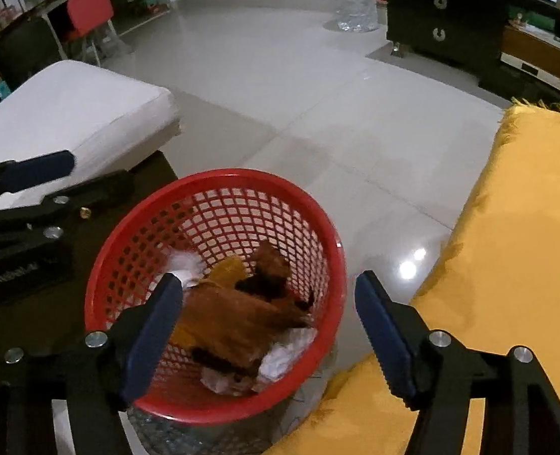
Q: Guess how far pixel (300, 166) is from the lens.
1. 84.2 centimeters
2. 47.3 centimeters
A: 1. 84.2 centimeters
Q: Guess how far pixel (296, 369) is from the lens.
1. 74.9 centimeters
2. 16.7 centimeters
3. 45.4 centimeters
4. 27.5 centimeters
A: 2. 16.7 centimeters
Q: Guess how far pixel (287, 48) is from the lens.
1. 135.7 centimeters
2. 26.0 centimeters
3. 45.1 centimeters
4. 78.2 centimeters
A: 1. 135.7 centimeters
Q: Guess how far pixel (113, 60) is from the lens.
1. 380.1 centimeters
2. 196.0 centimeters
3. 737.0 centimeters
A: 2. 196.0 centimeters
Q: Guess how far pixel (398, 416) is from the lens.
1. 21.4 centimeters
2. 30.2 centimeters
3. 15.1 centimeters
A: 3. 15.1 centimeters
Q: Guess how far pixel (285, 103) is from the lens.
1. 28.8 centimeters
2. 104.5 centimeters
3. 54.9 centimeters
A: 2. 104.5 centimeters
